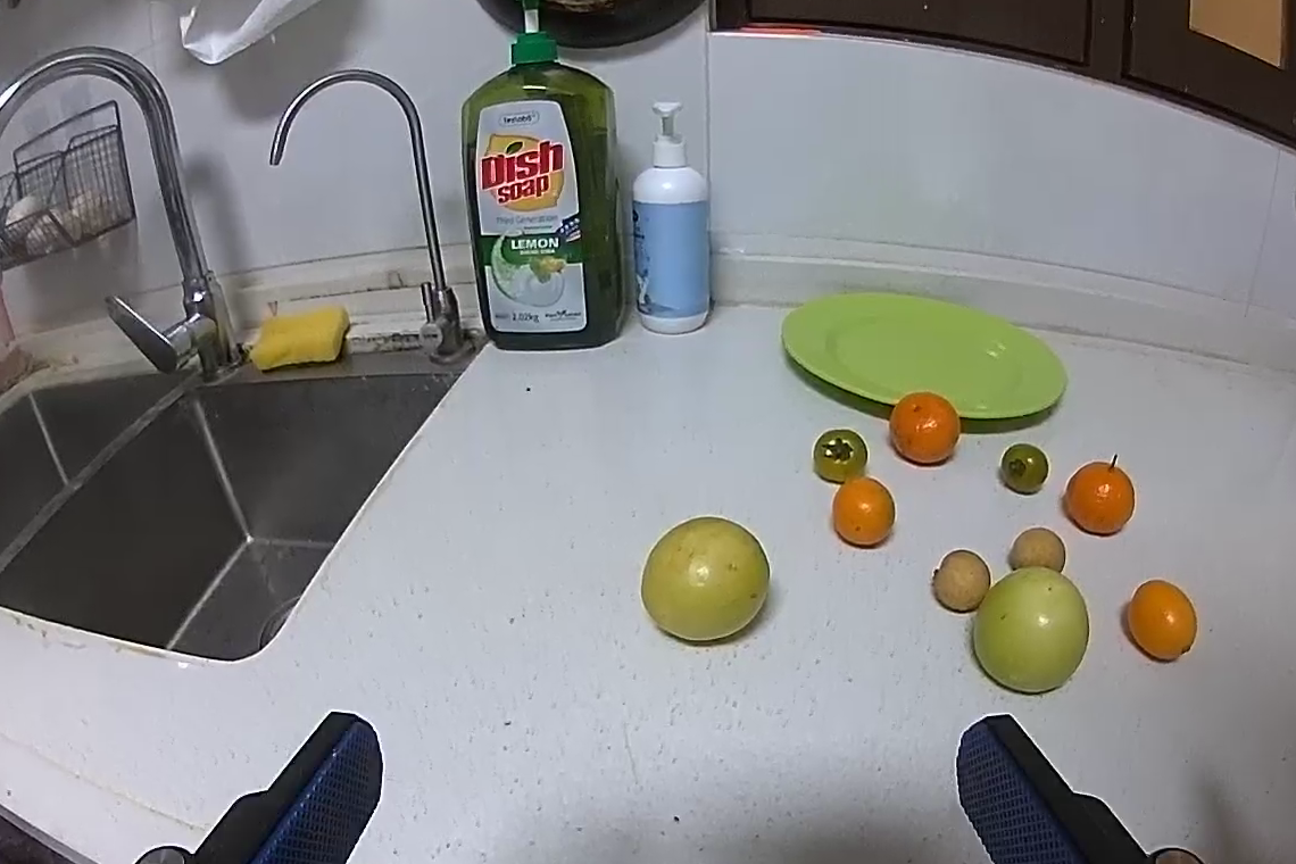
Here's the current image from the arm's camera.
Looking at the image, the lime-green plate located at (877, 346) is positioned relative to the yellow-green round fruit located at (706, 576) in this vertical direction: up.
To be in the horizontal centre of the wrist-camera image, the lime-green plate located at (877, 346) would need to be nudged to the left.
Pushing the yellow-green round fruit located at (706, 576) to the lime-green plate located at (877, 346) moves it, in depth from the camera, farther
The yellow sponge is placed, relative to the yellow-green round fruit located at (706, 576), to the left in this shot.
Sliding the yellow-green round fruit located at (706, 576) over to the green dish soap bottle would move it in the image in this vertical direction: up.
The yellow sponge is the target; the vertical direction the yellow-green round fruit located at (706, 576) needs to travel in the image is up.
the yellow-green round fruit located at (706, 576) is the destination; in depth from the camera, the yellow sponge goes closer
